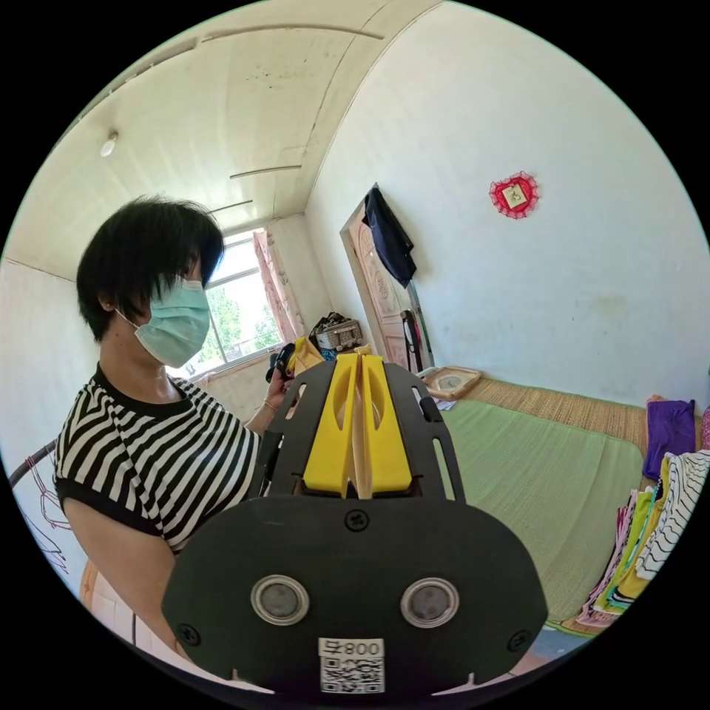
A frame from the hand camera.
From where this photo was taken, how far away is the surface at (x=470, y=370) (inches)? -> 47.7 in
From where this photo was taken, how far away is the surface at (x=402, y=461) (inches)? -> 2.5 in
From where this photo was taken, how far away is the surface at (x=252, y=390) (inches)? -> 110.1 in
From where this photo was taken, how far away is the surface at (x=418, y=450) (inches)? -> 2.7 in
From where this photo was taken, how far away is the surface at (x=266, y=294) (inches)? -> 104.6 in
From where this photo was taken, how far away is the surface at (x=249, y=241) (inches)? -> 105.3 in
